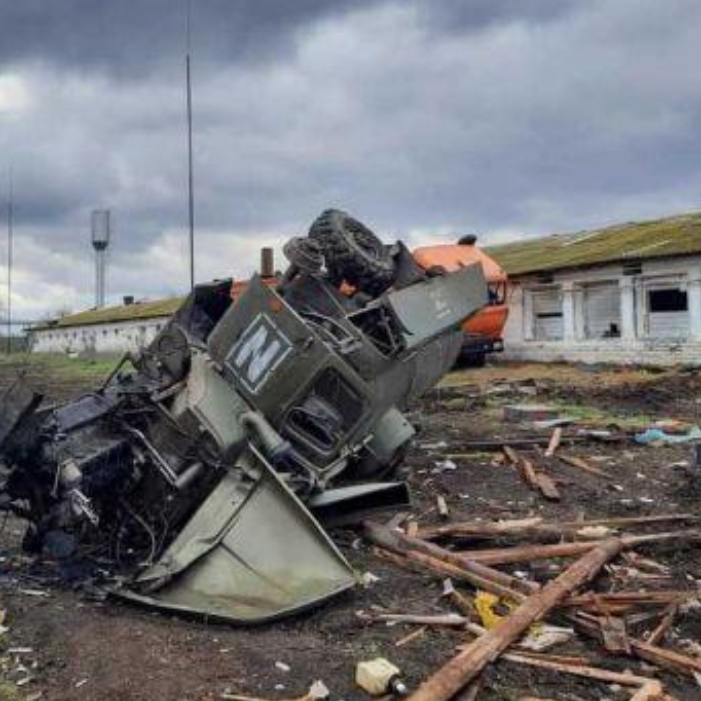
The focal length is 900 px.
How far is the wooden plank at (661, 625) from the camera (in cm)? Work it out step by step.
Edge pixels: (681, 603), (649, 645)
Real size ≈ 28.1 cm
Apparent size = √((681 - 649)² + (645 - 603)²) = 53 px
Distance from the camera = focal length · real size / apparent size = 900 · 28.1 / 53 = 477.2 cm
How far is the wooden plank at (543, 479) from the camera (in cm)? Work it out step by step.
Edge pixels: (527, 468), (559, 500)
Real size ≈ 41.3 cm
Apparent size = √((559 - 527)² + (500 - 468)²) = 45 px
Distance from the camera = focal length · real size / apparent size = 900 · 41.3 / 45 = 826.0 cm
